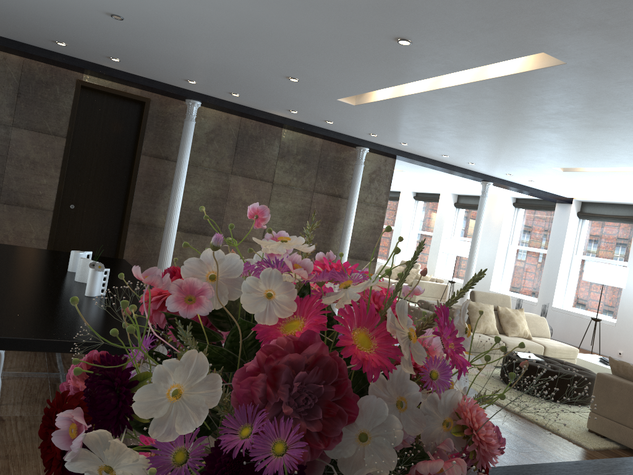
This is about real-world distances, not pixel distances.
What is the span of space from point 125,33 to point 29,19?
1.07 m

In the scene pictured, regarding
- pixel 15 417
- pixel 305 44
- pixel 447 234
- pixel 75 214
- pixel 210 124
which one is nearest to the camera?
pixel 15 417

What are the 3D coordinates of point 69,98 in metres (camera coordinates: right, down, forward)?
(-3.31, -1.86, 7.35)

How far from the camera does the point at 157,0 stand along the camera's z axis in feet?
14.3

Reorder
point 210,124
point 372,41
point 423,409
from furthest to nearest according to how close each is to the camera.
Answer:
point 210,124 → point 372,41 → point 423,409

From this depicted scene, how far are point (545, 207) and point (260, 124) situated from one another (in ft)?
23.9

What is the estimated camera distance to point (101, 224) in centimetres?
793

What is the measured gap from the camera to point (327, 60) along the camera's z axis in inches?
201

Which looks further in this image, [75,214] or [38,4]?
[75,214]

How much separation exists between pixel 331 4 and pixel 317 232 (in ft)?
18.8

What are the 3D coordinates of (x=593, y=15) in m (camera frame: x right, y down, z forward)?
(1.65, -1.32, 3.27)

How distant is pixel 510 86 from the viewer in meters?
4.88

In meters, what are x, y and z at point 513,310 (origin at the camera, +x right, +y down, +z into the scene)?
(2.96, 1.09, 8.24)

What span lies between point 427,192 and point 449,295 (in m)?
3.22

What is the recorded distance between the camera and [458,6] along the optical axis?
3.48 meters

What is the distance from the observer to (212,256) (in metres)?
0.59

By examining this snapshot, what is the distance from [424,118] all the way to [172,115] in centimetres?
366

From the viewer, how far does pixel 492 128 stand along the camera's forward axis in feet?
21.8

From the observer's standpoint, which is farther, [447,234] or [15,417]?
[447,234]

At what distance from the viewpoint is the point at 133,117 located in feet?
26.2

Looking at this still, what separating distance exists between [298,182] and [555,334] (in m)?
6.56

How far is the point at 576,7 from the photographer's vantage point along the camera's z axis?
3.21m

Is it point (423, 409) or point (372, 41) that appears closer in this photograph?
point (423, 409)
